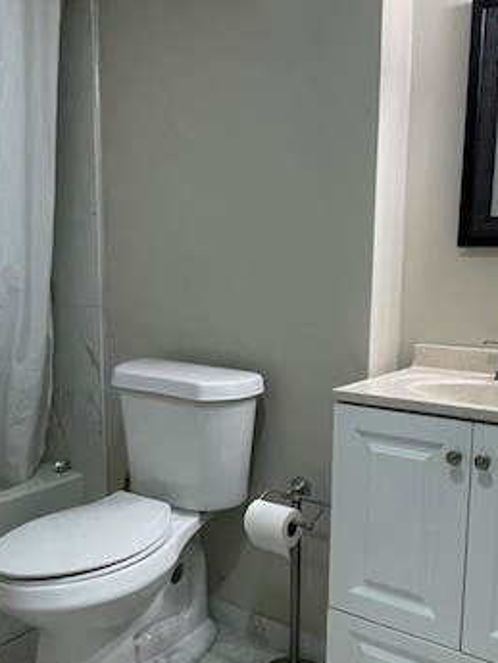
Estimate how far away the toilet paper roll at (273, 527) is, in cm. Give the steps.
Endpoints: (243, 518), (302, 534)
Physical size: about 14.8 cm
Size in the image = sqrt((302 - 243)^2 + (534 - 518)^2) = 61 px
Focal length: about 630 px
Distance = focal length * physical size / size in the image = 630 * 14.8 / 61 = 152.9 cm
